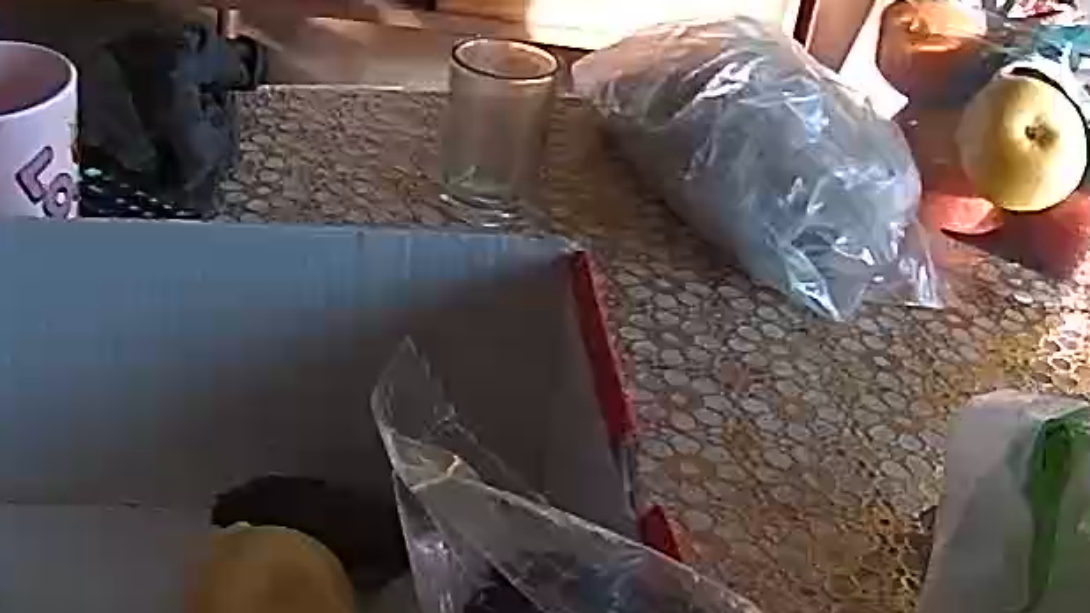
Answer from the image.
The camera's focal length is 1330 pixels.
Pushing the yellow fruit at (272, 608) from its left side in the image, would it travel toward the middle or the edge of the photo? the middle
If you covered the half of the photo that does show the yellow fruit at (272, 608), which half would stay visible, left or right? right
